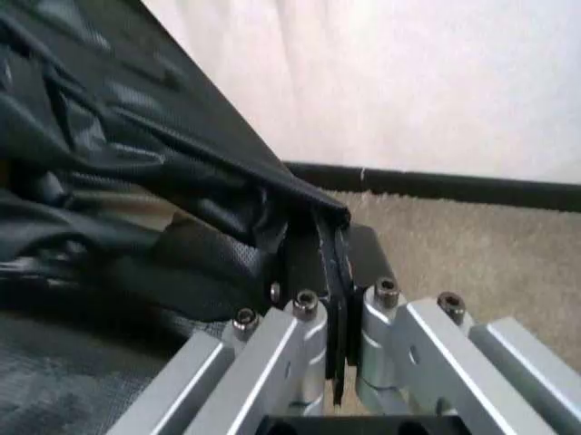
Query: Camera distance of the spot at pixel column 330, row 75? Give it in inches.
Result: 18.3 inches.
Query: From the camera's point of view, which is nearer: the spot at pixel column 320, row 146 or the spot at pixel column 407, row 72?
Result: The spot at pixel column 407, row 72.
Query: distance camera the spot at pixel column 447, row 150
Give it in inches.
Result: 20.5 inches.
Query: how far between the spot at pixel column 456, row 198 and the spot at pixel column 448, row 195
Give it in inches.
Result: 0.6 inches.
